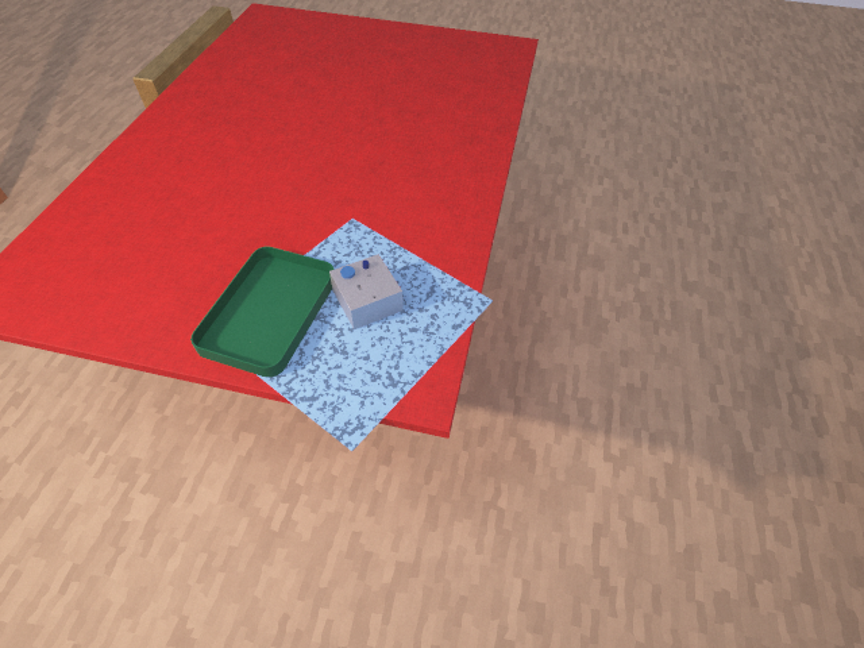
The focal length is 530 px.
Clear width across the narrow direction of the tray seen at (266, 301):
183 millimeters
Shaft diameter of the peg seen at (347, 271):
29 millimeters
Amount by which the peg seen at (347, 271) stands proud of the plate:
7 millimeters
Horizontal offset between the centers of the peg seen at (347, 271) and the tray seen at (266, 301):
170 millimeters
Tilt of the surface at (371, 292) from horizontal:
0 degrees
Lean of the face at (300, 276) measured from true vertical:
90 degrees
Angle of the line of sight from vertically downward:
37 degrees
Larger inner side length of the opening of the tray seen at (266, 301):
277 millimeters
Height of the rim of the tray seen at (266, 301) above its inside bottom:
31 millimeters
